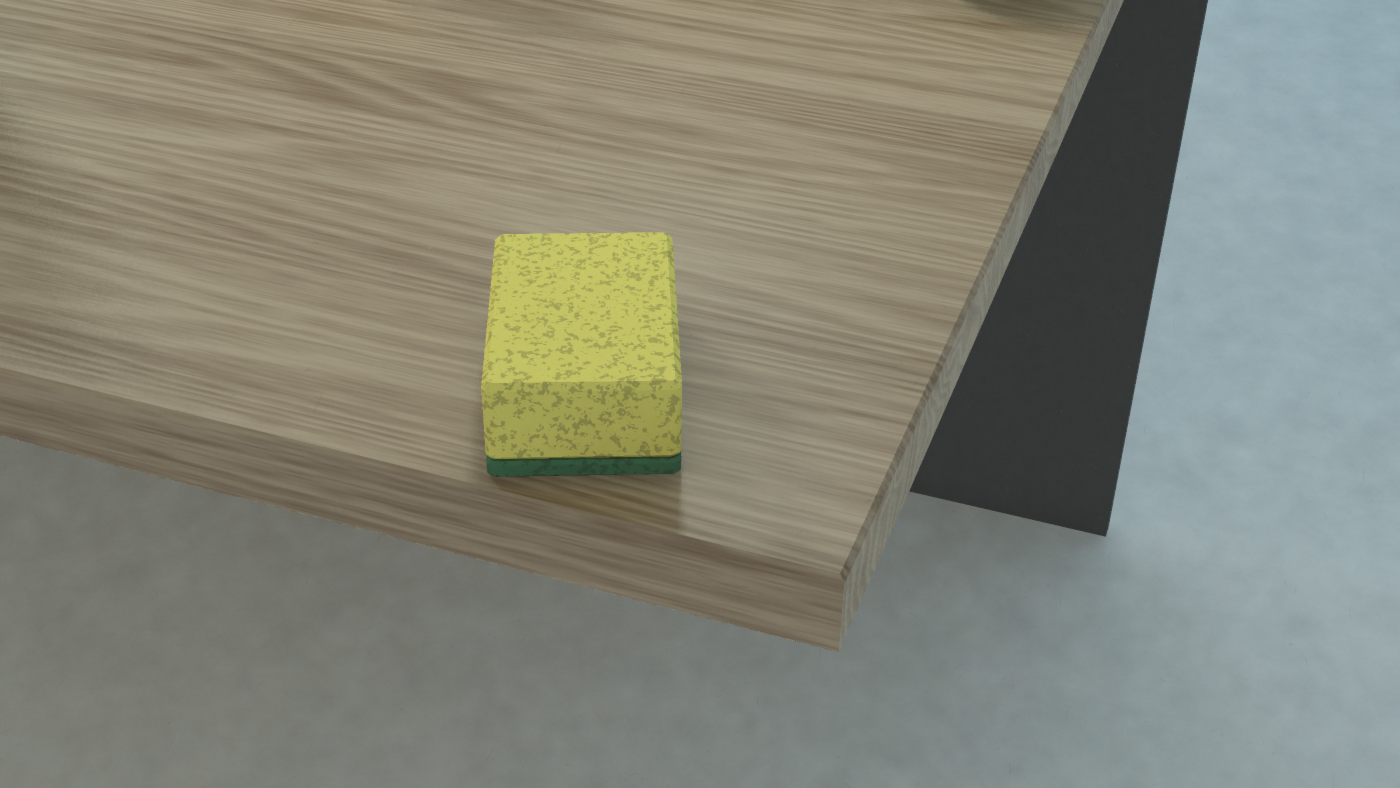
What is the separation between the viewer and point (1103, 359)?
1.736m

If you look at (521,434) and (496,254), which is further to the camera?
(496,254)

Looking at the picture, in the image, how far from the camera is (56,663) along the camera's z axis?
1.675 meters

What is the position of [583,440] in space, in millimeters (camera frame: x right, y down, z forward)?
(-35, 14, 535)

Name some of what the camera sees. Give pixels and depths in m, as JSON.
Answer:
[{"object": "sponge", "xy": [582, 356], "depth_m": 0.536}]

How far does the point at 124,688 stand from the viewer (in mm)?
1650

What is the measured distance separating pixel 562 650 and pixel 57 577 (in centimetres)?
51.7

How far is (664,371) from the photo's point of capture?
1.740 ft

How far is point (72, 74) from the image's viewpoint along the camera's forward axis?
2.524 feet

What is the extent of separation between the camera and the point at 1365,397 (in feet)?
6.771

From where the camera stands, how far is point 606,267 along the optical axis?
0.579 meters

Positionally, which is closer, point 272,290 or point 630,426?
point 630,426

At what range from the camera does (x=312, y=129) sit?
2.396 feet

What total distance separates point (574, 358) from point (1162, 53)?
1.142 m

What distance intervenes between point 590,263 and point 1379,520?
1.510 metres

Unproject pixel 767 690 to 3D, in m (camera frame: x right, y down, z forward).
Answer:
(0.063, 0.276, 1.660)

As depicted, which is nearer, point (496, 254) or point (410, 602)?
point (496, 254)

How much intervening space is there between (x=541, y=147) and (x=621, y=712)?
994 millimetres
